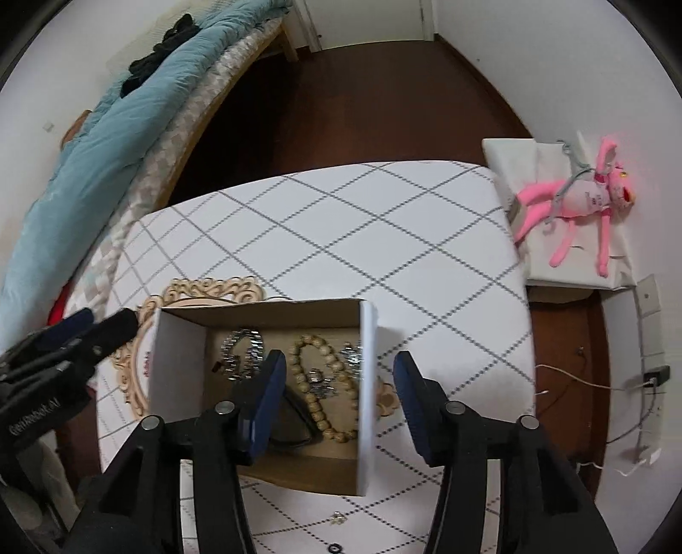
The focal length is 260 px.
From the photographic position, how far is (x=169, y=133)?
0.458 m

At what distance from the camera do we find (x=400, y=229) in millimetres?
238

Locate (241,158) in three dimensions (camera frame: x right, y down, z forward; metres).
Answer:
(-0.433, -0.576, 0.999)

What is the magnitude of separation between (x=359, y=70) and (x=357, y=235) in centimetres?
148.5

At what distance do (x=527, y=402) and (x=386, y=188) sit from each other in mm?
244

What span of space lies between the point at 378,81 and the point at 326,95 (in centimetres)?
28.2

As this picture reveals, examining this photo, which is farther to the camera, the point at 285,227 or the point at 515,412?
the point at 285,227

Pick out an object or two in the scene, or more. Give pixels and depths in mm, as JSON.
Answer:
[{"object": "counter", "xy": [341, 239], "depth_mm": 247}]

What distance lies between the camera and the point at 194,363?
0.220 meters

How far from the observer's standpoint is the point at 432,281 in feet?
0.707

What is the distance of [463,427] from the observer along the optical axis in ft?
0.207

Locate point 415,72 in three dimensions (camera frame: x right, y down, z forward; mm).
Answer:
(416, -1179, 1021)

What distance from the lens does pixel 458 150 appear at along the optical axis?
795 millimetres

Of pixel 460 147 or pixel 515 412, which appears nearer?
pixel 515 412

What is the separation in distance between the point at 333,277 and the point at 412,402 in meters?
0.164

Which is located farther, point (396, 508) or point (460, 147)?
point (460, 147)

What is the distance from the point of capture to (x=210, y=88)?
1.842 ft

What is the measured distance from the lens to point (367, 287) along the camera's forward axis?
22.6 centimetres
